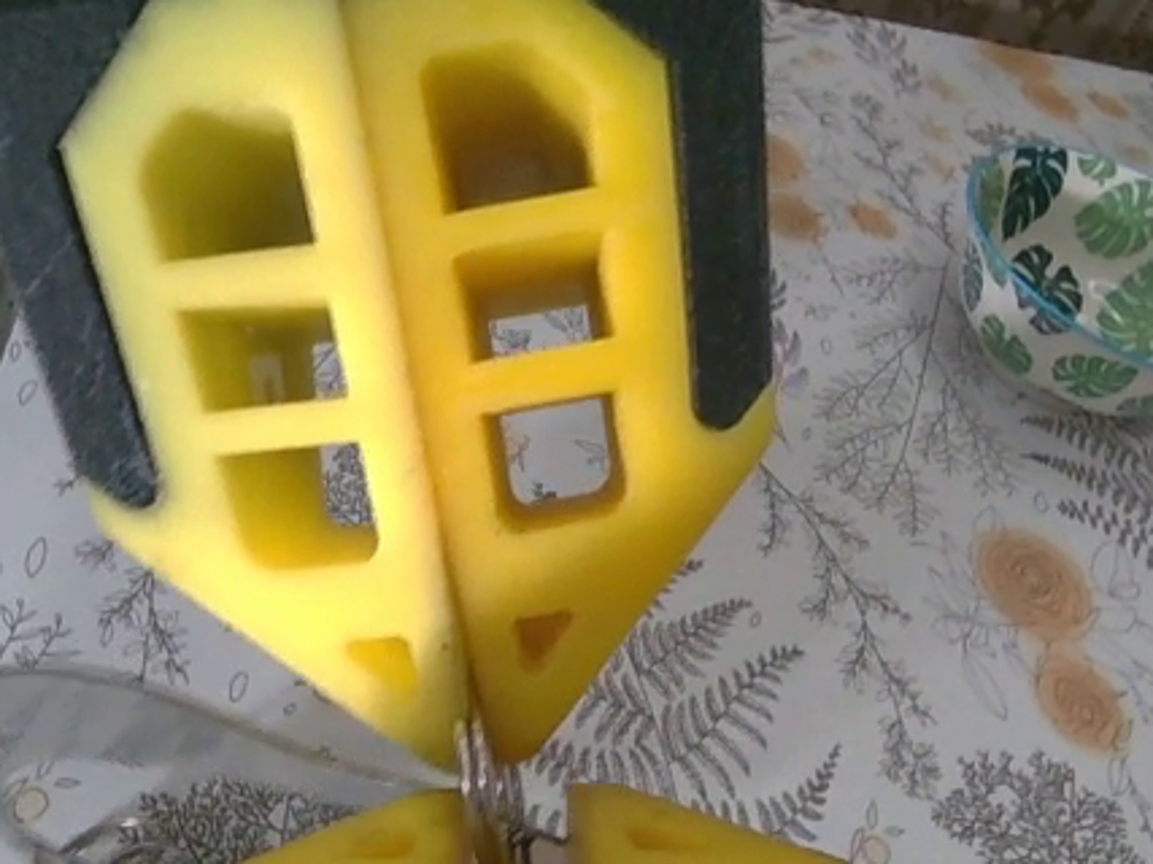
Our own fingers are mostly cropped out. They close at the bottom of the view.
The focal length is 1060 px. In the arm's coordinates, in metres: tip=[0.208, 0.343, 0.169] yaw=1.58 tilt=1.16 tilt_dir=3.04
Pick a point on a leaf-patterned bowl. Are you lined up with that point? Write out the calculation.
Leaf-patterned bowl: at (1113, 295)
Going straight down, the gripper lands at: (520, 838)
Error right in the picture ~ 0.279 m
Error up in the picture ~ 0.273 m
Picture right, in the arm's axes = (cos(yaw), sin(yaw)) = (cos(1.58), sin(1.58)) = (-0.009, 1.000)
Picture up, in the arm's axes = (-sin(yaw), cos(yaw)) = (-1.000, -0.009)
Move = error right * picture right + error up * picture up = 0.279 * (-0.009, 1.000) + 0.273 * (-1.000, -0.009) = (-0.276, 0.277) m
Target = tip + move = (0.208, 0.343) + (-0.276, 0.277) = (-0.068, 0.620) m
Distance to move = sqrt((-0.276)**2 + 0.277**2) = 0.391 m
Lined up (within 0.02 m)? 0.391 >= 0.02, so no
